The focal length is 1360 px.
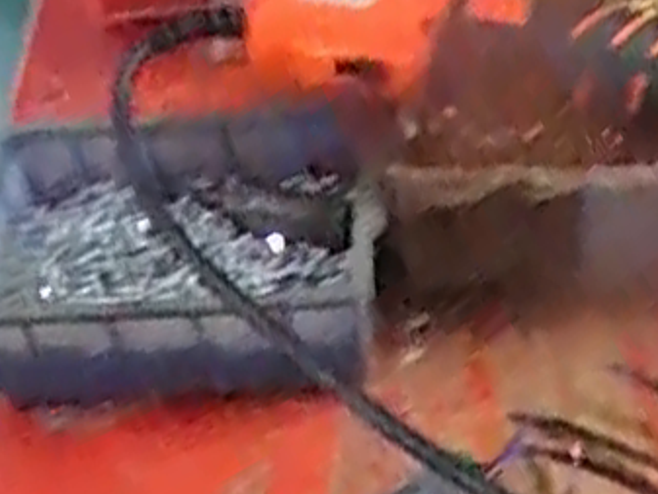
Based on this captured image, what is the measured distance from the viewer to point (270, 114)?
1.593ft

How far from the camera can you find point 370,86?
1.494 feet

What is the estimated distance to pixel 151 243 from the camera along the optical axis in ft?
1.637

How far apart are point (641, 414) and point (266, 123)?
16.7 cm

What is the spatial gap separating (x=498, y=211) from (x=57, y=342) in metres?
0.153

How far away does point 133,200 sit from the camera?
509 mm

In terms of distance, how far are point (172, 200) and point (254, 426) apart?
100mm

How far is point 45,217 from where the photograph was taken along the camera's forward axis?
1.675ft

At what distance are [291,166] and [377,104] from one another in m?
0.054

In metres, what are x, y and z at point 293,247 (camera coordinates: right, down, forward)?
(-0.013, 0.000, 0.494)

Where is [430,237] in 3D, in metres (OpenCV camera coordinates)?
(0.034, -0.003, 0.454)

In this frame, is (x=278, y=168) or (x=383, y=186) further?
(x=278, y=168)

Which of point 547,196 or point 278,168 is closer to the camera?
point 547,196

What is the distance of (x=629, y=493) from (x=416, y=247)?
0.108 metres

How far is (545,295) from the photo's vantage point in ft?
1.496

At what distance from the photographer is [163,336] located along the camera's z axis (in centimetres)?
45.0

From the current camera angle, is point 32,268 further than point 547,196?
Yes

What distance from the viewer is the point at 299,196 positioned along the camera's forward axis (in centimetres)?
49.3

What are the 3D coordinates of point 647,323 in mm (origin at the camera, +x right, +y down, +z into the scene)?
(107, 26, 452)

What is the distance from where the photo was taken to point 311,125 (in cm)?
48.6

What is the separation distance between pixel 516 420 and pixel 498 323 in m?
0.036
